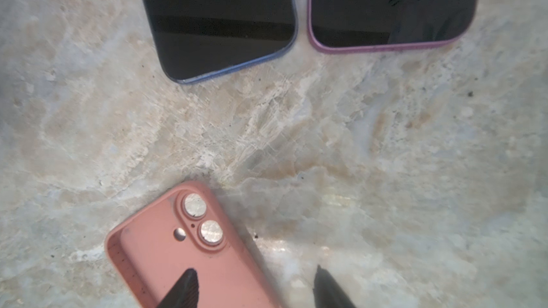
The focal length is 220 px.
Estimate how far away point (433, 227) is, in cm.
11.6
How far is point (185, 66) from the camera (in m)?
0.110
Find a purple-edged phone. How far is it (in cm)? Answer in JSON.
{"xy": [378, 7], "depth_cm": 9.6}
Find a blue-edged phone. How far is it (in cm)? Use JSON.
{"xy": [221, 11], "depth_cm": 10.4}
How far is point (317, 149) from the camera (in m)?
0.116
